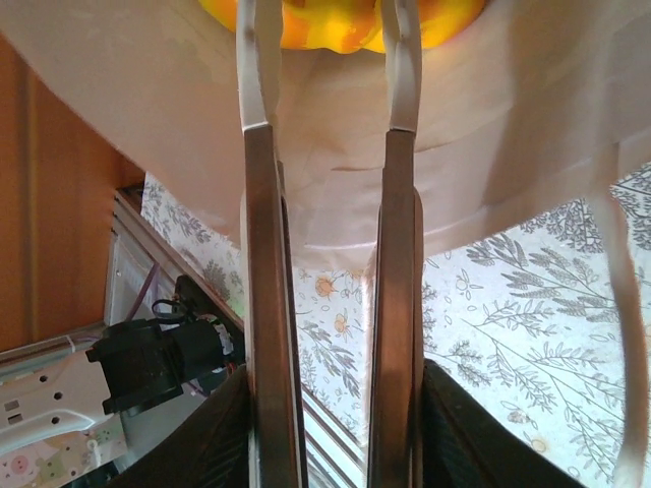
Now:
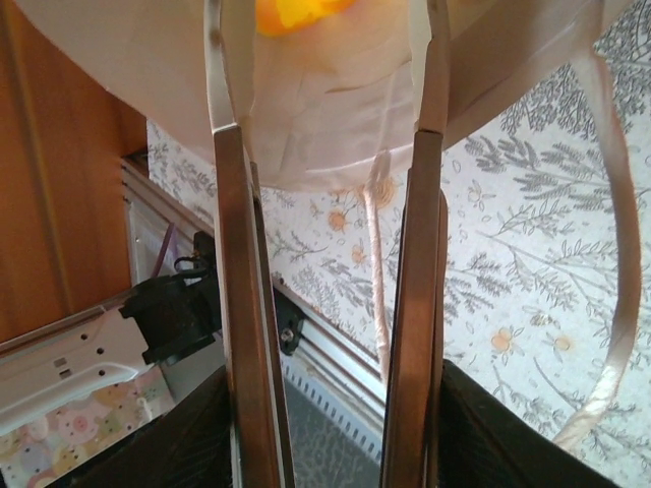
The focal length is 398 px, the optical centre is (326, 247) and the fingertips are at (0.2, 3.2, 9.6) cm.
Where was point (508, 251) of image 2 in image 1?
[490, 343]
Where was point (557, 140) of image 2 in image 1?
[546, 244]
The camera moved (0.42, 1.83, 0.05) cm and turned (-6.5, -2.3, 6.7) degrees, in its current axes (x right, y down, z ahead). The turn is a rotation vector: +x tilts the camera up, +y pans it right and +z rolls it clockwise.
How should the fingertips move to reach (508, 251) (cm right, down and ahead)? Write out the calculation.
In image 1: (490, 343)
Lens distortion: small
Without the rotation = (490, 343) rotated by (6.5, 2.3, -6.7) degrees = (513, 277)
Parallax in y = 277 − 251 = 26 px
Pixels from centre = 277 − 247 = 30 px
Depth = (focal length × move down − pixels from centre × move ahead) / parallax = (398 × 1.83 − 30 × 0.05) / 26 = (728.34 − 1.5) / 26 = 726.84 / 26 = 28.0 cm
Right of the camera = (x − centre x) × depth / focal length = (508 − 326) × 28.0 / 398 = 12.8 cm
Down from the camera = (y − centre y) × depth / focal length = (251 − 247) × 28.0 / 398 = 0.3 cm
Offset = (right, down, depth) − fingertips = (12.8, 0.3, 28.0) − (0.2, 3.2, 9.6) = (12.6, -2.9, 18.4) cm
Is that point where the fingertips would close? no
